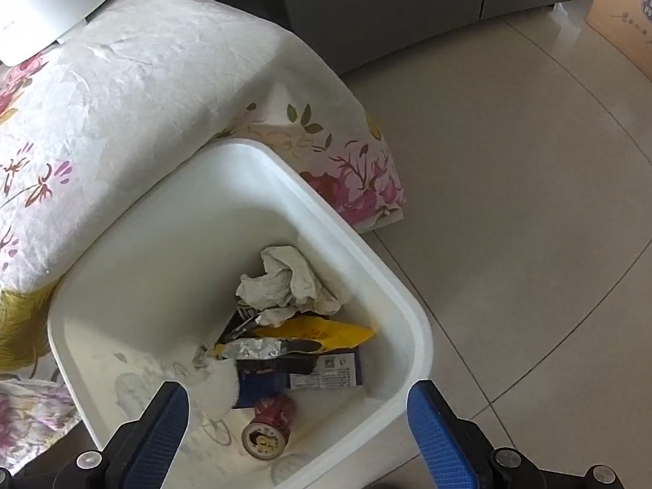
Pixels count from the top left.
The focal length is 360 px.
Prompt: Determine the physical width of the red drink can at (x=265, y=437). Use cm.
Response: Around 4.1 cm

